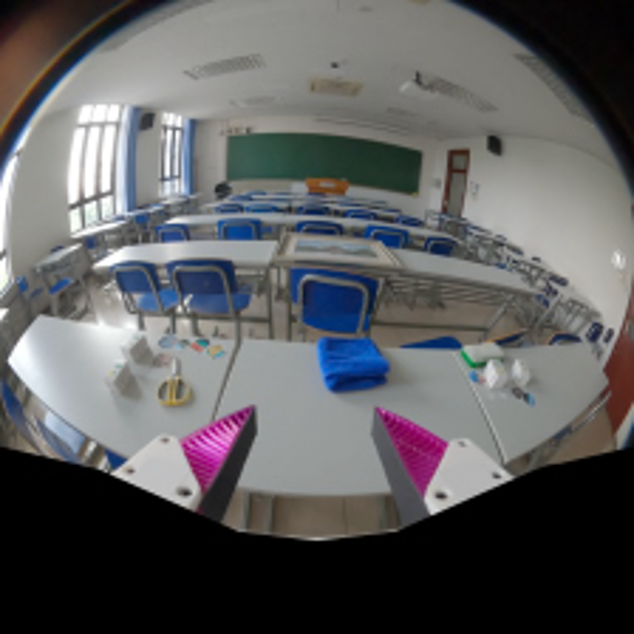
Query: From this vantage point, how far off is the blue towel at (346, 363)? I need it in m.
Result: 0.542
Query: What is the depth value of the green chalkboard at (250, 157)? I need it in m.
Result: 5.655
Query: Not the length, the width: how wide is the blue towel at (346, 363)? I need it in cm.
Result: 14.6
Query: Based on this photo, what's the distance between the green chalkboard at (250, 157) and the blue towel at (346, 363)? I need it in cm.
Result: 708.7
